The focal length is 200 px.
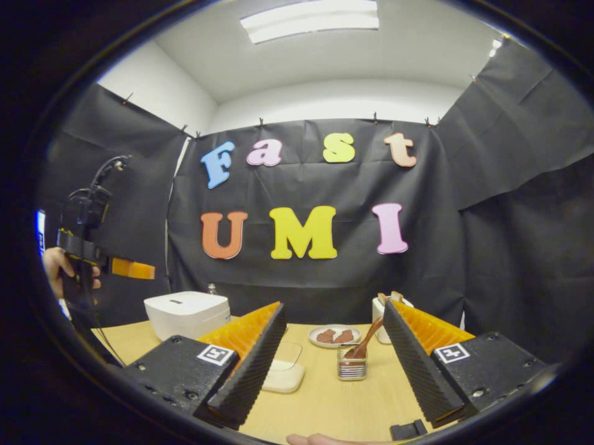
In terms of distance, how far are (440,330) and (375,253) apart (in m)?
0.950

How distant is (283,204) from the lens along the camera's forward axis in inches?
43.41

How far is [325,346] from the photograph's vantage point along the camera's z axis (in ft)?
1.846

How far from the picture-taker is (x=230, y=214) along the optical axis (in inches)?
44.15

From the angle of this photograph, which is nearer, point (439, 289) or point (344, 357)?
point (344, 357)

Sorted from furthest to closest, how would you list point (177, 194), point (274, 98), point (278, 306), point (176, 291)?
point (274, 98), point (177, 194), point (176, 291), point (278, 306)

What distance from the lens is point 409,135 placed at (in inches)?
44.33

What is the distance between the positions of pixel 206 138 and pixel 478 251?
2009 millimetres

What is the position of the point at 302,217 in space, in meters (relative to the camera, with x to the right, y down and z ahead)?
(0.031, -0.032, 1.076)

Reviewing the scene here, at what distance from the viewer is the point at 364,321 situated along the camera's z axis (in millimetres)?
883

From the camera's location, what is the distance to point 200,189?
3.927 ft

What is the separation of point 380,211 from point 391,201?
0.103 m

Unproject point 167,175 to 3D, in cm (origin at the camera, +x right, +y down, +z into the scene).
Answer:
(-91.0, -35.8, 110.5)

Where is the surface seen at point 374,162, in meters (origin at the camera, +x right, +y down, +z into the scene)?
(0.460, -0.427, 1.096)

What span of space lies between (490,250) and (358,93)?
2163 mm

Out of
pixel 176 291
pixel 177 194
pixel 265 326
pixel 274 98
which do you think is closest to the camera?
pixel 265 326

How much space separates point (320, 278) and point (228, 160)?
1.025 metres

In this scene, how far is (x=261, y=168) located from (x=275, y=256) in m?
0.607

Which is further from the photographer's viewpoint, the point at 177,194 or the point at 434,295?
the point at 177,194

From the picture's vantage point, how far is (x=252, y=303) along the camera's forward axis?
1.003m

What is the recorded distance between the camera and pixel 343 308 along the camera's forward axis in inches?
36.30

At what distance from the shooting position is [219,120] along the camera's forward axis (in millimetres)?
2015

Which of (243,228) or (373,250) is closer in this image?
(373,250)
